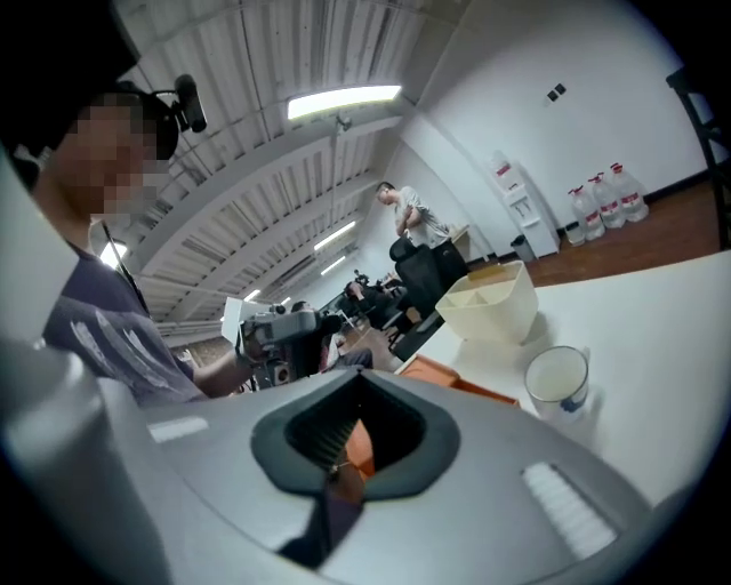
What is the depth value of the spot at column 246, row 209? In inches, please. Looks like 85.3 inches.
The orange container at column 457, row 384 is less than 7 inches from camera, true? no
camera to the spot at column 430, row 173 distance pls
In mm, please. About 2315 millimetres from the camera.
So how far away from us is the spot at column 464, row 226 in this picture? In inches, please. 91.8 inches, roughly.
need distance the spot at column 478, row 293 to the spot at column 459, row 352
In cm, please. 16.9 centimetres or so.
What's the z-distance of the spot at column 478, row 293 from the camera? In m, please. That's 0.359 metres.
